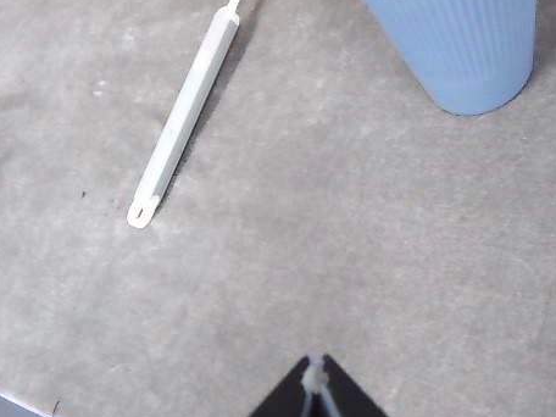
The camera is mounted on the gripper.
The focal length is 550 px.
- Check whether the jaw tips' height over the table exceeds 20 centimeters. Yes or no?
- no
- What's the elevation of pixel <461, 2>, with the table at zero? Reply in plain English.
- Its height is 9.8 centimeters.
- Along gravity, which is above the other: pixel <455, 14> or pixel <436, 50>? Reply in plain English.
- Pixel <455, 14> is higher.
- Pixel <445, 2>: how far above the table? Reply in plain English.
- It's 10.1 centimeters up.
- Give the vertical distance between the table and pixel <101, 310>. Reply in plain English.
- It's 0.0 centimeters up.
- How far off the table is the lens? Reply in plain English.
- It's 26.0 centimeters up.
